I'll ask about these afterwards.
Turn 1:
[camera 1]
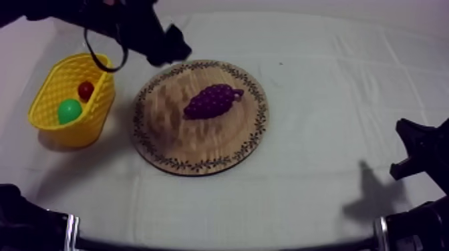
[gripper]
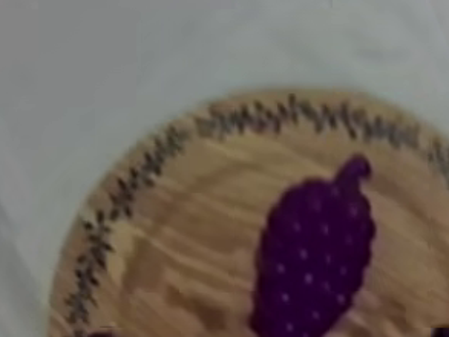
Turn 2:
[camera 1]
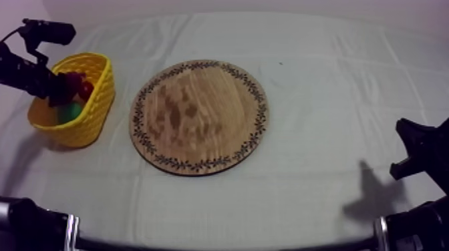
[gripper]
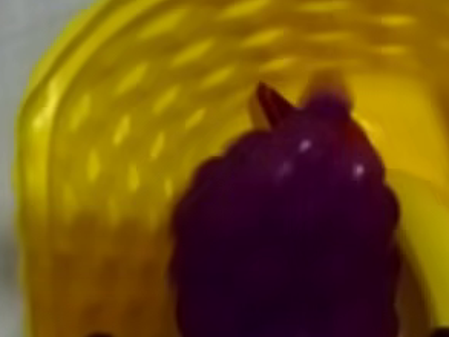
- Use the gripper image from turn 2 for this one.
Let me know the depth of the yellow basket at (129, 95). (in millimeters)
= 221
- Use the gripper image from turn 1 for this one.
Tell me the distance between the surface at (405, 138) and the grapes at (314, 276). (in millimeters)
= 120
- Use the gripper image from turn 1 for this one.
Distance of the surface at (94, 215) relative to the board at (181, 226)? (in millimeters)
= 72
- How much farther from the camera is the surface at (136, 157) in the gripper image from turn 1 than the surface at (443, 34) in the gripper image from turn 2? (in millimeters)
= 252
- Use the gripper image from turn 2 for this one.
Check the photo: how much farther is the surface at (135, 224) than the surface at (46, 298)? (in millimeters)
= 46
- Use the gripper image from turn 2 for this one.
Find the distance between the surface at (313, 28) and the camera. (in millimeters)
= 232
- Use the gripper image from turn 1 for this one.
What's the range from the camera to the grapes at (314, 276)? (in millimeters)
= 402
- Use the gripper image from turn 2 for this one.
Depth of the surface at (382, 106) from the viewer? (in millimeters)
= 255
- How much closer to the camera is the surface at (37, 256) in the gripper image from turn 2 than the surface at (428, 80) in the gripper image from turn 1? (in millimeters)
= 239
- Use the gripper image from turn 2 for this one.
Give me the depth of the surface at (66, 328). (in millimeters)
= 188
